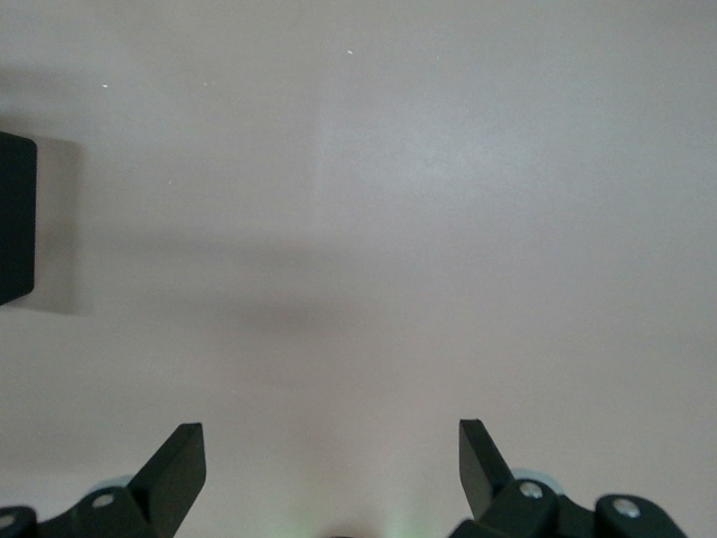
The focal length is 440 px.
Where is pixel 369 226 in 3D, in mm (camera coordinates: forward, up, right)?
(612, 62, 11)

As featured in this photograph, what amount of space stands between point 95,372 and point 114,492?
2.172ft

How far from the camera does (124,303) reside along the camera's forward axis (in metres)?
0.640

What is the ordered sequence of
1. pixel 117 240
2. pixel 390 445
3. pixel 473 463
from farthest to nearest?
pixel 390 445 > pixel 117 240 > pixel 473 463

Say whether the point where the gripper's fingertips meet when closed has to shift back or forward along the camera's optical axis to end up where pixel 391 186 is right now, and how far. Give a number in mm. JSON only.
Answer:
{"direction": "forward", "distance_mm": 437}

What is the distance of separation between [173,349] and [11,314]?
0.248m

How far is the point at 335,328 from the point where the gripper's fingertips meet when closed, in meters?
0.477

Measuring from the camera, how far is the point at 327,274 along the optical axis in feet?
2.050

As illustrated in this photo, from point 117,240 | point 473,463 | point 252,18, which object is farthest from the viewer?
point 117,240

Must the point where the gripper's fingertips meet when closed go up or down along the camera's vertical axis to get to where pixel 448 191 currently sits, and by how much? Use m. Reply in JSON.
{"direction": "up", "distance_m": 0.170}

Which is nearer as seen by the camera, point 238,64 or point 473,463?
point 473,463

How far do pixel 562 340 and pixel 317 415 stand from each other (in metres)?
0.384

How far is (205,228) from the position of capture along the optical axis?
0.617 m

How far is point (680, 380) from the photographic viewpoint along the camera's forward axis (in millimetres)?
640

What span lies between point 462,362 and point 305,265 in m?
0.272

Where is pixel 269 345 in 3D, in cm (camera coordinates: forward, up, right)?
(64.6, -11.2, -13.7)

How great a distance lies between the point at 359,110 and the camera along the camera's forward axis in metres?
0.583

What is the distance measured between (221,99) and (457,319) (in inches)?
17.77

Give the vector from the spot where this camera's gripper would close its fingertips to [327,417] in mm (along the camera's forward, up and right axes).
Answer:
(501, -166, -41)

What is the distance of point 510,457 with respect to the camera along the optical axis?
67.0cm

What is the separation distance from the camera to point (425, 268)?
62.0cm

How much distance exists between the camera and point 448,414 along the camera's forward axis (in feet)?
2.163

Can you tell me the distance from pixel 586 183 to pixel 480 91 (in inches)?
7.62

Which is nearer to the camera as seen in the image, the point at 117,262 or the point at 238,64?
the point at 238,64

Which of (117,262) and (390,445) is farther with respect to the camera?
(390,445)

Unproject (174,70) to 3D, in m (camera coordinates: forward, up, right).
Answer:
(0.579, 0.270, -0.252)

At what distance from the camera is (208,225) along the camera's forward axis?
2.022ft
